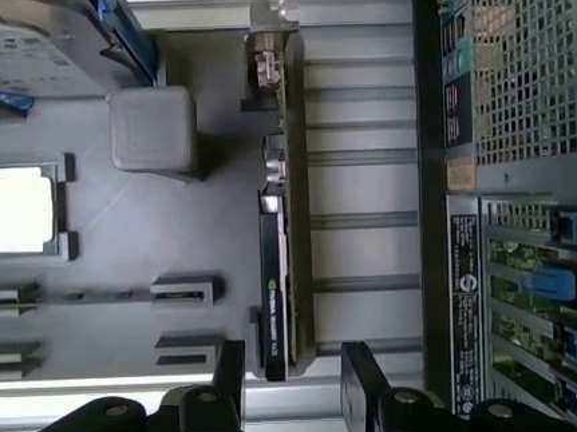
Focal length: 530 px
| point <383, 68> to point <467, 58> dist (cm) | 6.4 |
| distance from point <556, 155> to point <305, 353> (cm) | 17.5 |
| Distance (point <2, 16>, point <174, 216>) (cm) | 15.6 |
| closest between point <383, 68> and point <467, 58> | point <467, 58> |
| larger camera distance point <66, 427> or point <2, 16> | point <2, 16> |
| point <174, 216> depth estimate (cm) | 31.6 |
